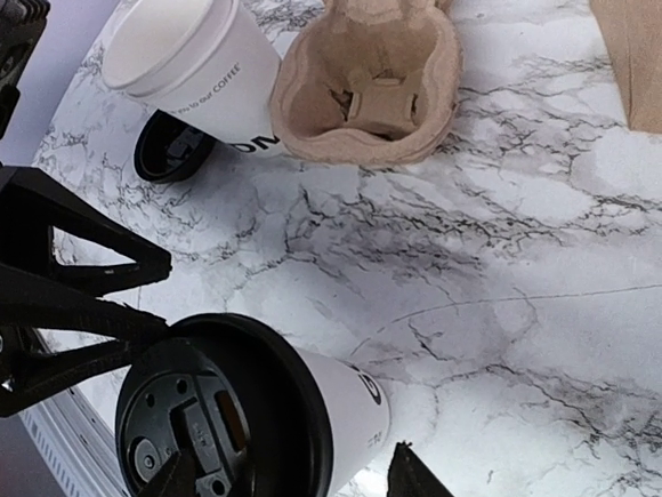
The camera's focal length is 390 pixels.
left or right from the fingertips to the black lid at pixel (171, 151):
Left.
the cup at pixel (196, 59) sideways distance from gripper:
Left by 1.8 inches.
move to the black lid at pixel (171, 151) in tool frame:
Left by 4.0 inches, up by 1.6 inches and forward by 10.9 inches.
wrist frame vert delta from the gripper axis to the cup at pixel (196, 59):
Up by 4.2 inches.
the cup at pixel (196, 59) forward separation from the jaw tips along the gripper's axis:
5.4 inches.
